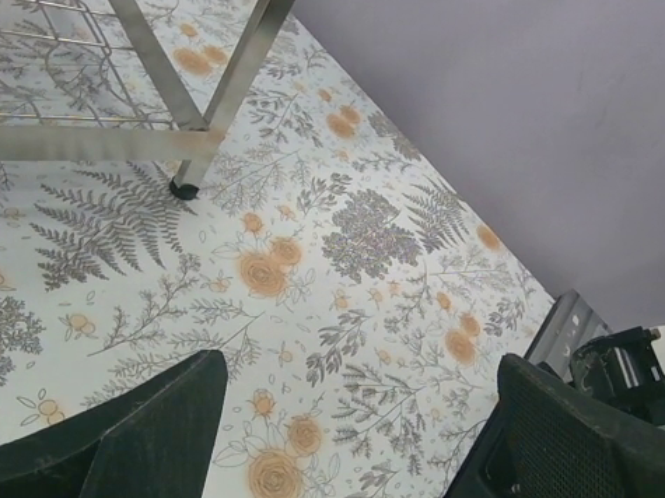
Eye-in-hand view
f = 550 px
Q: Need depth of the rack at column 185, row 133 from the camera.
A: The depth is 39.1 centimeters.
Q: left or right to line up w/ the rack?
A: For the rack, it's left.
